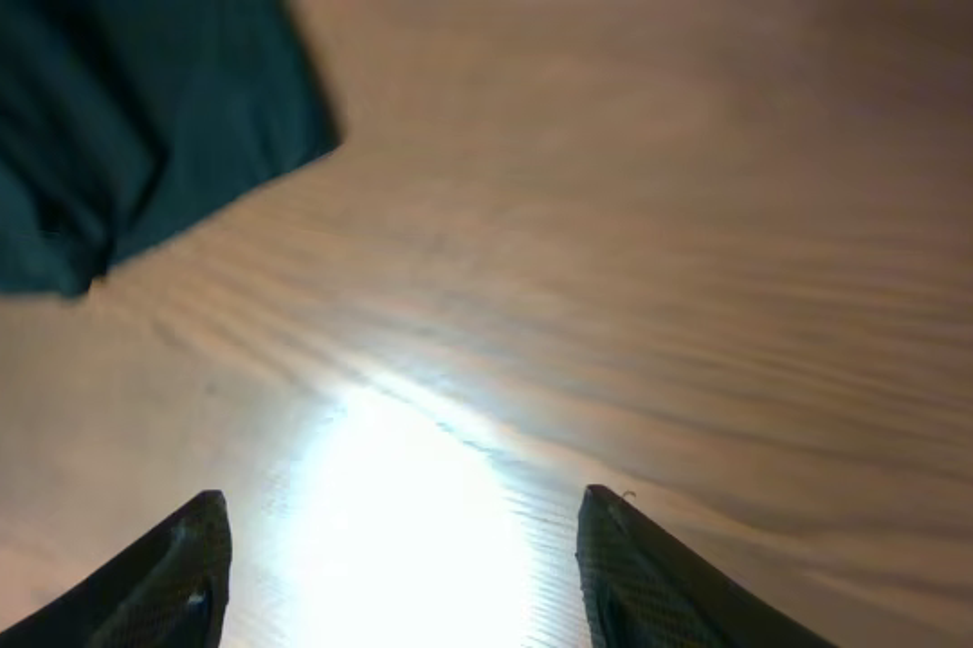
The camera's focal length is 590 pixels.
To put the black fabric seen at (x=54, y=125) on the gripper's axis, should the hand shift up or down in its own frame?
Shift up.
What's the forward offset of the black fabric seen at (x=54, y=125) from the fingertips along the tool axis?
About 265 mm, forward only.
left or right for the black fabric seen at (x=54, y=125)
Left, no doubt.
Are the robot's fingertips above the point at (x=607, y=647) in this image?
Yes.
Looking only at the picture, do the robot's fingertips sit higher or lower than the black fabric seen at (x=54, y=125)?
The robot's fingertips are lower in the picture.
